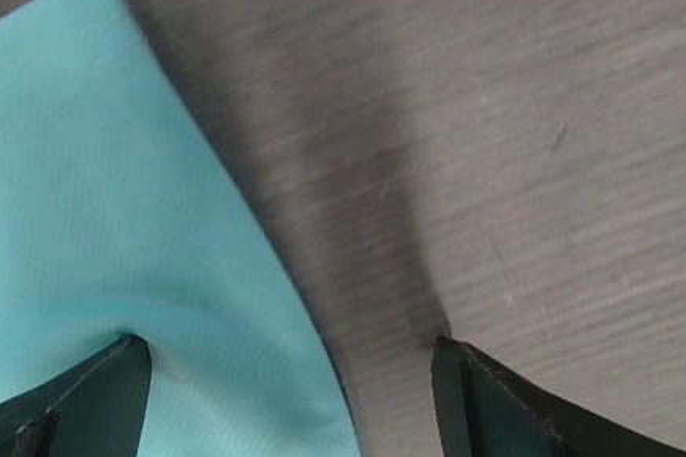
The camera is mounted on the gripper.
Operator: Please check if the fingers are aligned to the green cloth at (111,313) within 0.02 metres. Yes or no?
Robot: No.
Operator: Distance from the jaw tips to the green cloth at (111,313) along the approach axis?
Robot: 0.006 metres.
